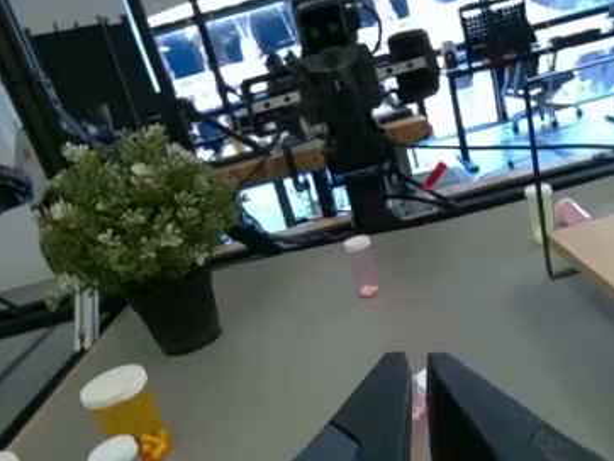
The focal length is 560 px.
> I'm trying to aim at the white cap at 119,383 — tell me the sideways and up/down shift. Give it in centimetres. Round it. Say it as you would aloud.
left: twenty-two centimetres, down: seventeen centimetres
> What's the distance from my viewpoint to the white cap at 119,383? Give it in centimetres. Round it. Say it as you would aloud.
forty-four centimetres
